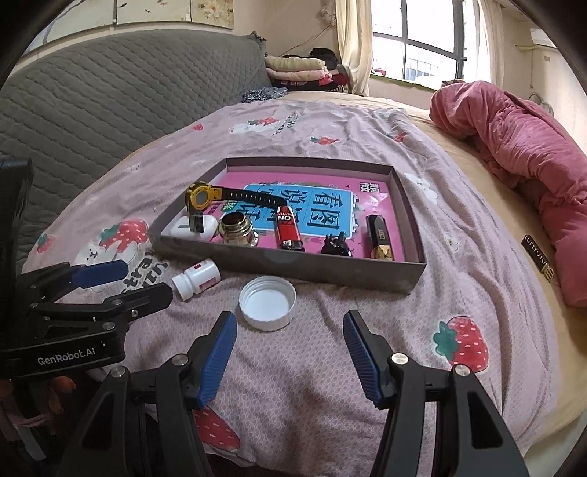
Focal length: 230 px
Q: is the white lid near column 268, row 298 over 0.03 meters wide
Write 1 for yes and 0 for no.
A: 1
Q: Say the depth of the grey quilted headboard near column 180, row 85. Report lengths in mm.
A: ~691 millimeters
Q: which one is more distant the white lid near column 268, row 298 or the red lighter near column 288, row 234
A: the red lighter
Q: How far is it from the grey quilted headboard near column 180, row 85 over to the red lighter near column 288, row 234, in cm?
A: ~99.9 centimeters
